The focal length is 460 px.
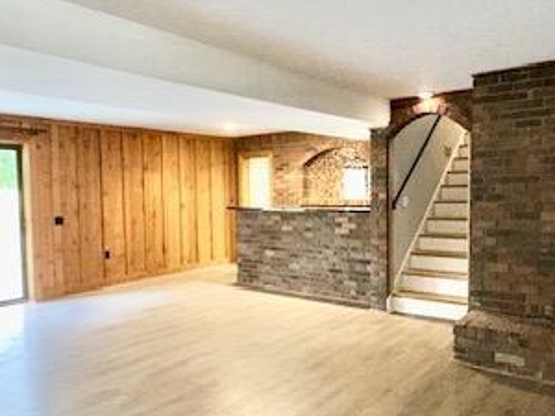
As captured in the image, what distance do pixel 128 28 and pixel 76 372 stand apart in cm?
263

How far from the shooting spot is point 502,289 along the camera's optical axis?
385cm

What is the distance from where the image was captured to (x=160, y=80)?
10.6 feet

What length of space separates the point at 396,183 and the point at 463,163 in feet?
6.47

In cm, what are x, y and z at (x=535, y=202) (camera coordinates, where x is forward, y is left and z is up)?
(367, -212, 4)

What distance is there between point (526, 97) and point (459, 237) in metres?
2.25

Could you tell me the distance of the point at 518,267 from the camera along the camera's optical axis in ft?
12.3

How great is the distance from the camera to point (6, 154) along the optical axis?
20.4ft

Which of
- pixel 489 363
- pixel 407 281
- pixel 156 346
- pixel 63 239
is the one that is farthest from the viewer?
pixel 63 239

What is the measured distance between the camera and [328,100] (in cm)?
453

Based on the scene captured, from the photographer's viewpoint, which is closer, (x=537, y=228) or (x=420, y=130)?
(x=537, y=228)

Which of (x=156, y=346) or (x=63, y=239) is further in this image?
(x=63, y=239)

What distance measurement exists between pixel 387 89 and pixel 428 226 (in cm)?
211

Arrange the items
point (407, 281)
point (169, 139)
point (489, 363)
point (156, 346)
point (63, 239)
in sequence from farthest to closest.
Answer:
point (169, 139)
point (63, 239)
point (407, 281)
point (156, 346)
point (489, 363)

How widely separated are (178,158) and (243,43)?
17.1 feet

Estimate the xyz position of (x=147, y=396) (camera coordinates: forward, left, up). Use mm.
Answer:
(3205, 903, -1324)

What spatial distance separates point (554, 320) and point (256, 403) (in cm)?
246

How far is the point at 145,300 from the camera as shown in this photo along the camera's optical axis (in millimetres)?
6172

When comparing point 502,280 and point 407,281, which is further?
point 407,281

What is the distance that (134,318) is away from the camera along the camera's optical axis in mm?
5241

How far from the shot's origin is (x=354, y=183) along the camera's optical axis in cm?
867

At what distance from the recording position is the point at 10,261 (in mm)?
6324

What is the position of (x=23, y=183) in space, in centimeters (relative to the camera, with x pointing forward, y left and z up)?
(631, 343, 32)
